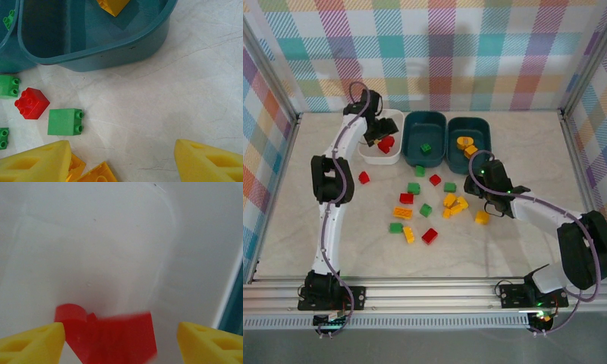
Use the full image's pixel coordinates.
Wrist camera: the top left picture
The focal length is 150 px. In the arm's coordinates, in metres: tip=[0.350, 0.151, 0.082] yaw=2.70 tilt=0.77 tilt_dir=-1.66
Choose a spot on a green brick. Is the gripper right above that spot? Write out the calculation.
Green brick: pixel (64, 121)
Going straight down, the gripper lands at: (143, 140)
Gap right in the picture ≈ -0.090 m
Gap up in the picture ≈ 0.020 m
Picture right, in the arm's axes = (cos(yaw), sin(yaw)) = (cos(2.70), sin(2.70)) = (-0.904, 0.427)
Picture up, in the arm's axes = (-sin(yaw), cos(yaw)) = (-0.427, -0.904)
Move = gap right · picture right + gap up · picture up = -0.090 · (-0.904, 0.427) + 0.020 · (-0.427, -0.904) = (0.073, -0.057) m
New position = tip + move = (0.350, 0.151) + (0.073, -0.057) = (0.423, 0.094) m
Length of the move = √(0.073² + (-0.057)²) = 0.093 m
Lined up (within 0.02 m)? 0.093 ≥ 0.02, so no
